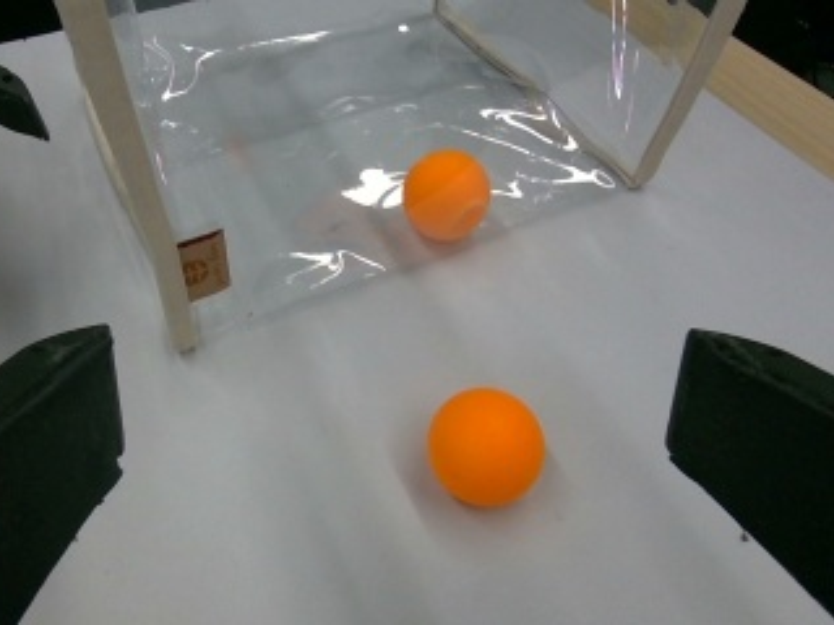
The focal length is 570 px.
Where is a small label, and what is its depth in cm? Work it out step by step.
Pixel: (201, 264)
Edge pixels: (182, 270), (228, 261)
Span in the image = sqrt((228 - 182)**2 + (270 - 261)**2) = 47 px
Physical span ~ 1.7 cm
Depth = focal length * physical span / span in the image = 570 * 1.7 / 47 = 20.6 cm
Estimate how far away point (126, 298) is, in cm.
25.8
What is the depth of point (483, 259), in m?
0.269
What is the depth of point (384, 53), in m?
0.364
